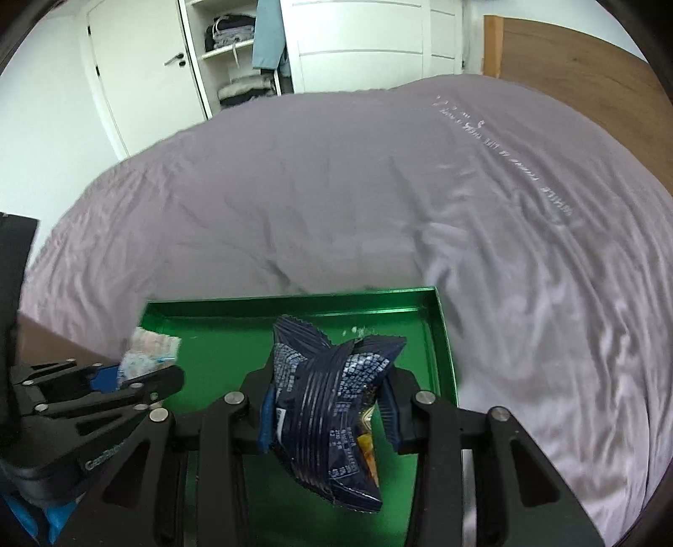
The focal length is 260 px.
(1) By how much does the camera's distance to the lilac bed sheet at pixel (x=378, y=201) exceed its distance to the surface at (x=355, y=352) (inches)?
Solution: 8.1 in
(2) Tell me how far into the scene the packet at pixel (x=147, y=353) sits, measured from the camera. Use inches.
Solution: 5.2 in
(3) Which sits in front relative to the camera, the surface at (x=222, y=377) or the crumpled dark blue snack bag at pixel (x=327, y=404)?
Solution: The crumpled dark blue snack bag at pixel (x=327, y=404)
